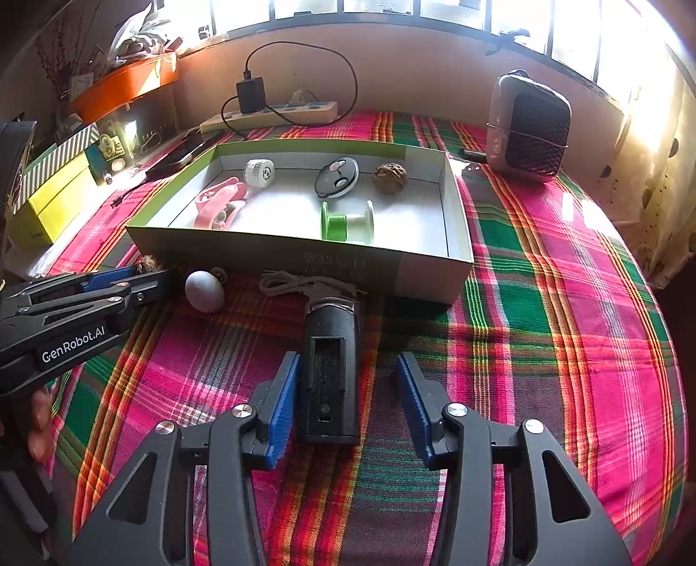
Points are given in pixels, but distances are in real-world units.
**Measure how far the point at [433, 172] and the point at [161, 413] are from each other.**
About 10.9 inches apart.

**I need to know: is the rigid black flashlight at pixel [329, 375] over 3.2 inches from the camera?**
yes

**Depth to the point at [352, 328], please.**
I'd estimate 4.8 inches.

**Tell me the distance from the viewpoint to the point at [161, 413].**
Around 4.2 inches.

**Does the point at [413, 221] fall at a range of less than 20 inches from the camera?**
yes

